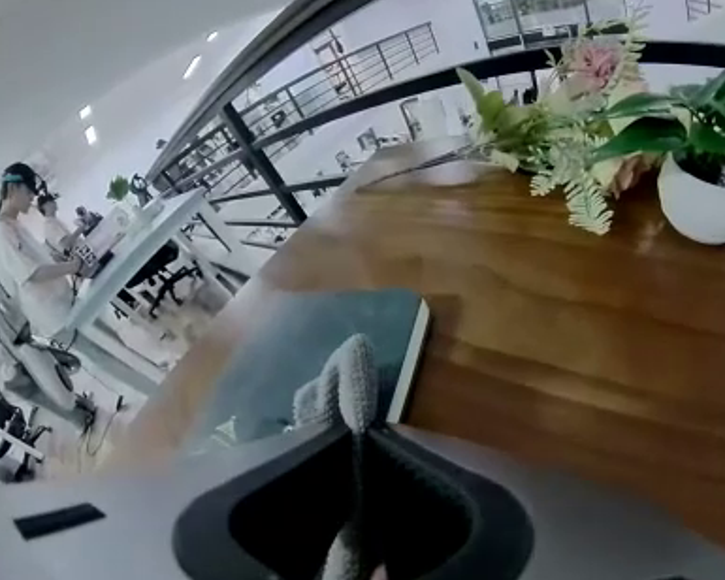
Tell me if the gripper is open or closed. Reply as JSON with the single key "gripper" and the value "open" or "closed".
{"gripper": "closed"}
Along the viewing direction, how far away is point (547, 179)?
7.0 inches
point (563, 368) further than 10 inches from cam
Answer yes or no.
no
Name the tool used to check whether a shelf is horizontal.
A spirit level
Camera-to-point (469, 362) range?
5.4 inches
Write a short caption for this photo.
Gripper over a book on a wooden table
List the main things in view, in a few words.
Gripper, book, wooden table, flowers, potted plant, railing, people, desks
Tell which is farther away: the notebook at (287, 368) or the point at (343, 371).
the notebook
